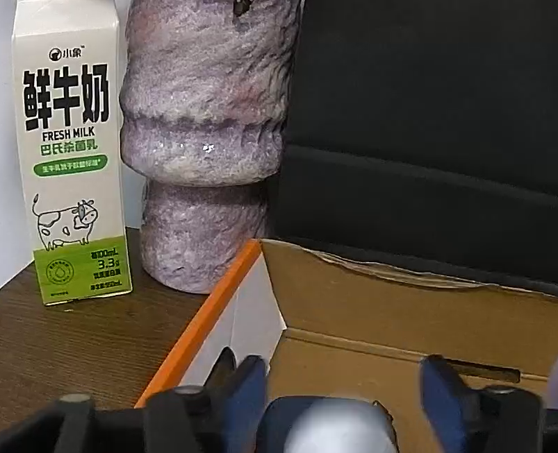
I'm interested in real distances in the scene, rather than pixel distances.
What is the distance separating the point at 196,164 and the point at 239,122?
3.9cm

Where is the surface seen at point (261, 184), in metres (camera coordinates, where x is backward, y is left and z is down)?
(-0.378, 0.013, -0.030)

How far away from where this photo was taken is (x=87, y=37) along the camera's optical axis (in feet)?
0.979

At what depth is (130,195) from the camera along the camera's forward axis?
404mm

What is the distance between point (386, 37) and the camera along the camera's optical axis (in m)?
0.292

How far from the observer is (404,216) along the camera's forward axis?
0.329m

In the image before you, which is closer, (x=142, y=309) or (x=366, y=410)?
(x=366, y=410)

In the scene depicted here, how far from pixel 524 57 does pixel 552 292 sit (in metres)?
0.155

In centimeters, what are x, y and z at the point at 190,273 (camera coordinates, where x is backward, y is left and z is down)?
(-38.5, 6.7, 3.5)

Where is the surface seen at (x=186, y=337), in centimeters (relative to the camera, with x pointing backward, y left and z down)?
(-23.0, 4.3, 5.0)

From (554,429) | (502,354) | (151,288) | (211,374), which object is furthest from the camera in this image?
(151,288)

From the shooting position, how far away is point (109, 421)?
0.315 ft

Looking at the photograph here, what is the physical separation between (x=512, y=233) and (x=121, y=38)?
290 millimetres

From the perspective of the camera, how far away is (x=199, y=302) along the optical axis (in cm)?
38.4

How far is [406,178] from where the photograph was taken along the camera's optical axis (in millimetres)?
320

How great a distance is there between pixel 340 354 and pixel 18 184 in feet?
1.378

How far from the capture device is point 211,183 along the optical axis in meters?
0.339

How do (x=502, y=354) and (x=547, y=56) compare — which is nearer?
(x=547, y=56)

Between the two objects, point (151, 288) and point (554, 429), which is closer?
point (554, 429)

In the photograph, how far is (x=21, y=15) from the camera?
0.941 feet

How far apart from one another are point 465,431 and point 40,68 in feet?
1.014

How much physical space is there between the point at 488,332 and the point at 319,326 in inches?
4.42

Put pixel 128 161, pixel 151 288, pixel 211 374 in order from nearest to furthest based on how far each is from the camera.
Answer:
1. pixel 211 374
2. pixel 128 161
3. pixel 151 288
